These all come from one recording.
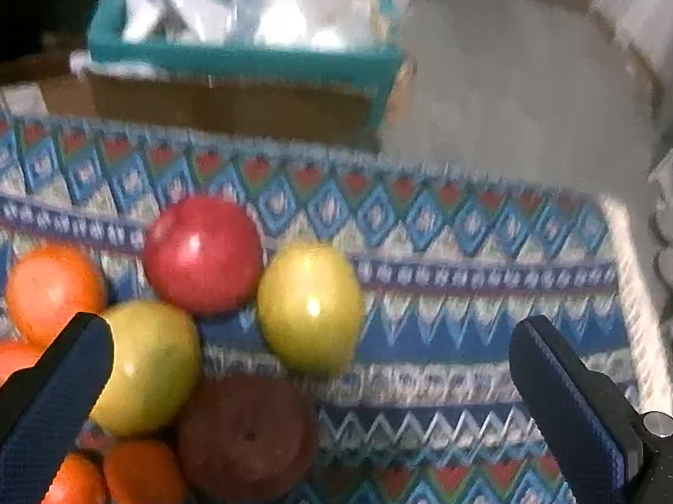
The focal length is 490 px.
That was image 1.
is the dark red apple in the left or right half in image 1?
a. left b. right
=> a. left
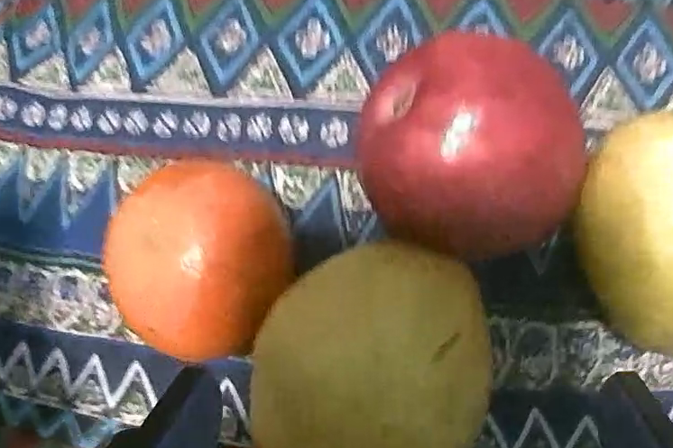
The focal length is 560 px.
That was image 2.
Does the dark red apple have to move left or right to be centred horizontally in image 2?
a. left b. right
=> a. left
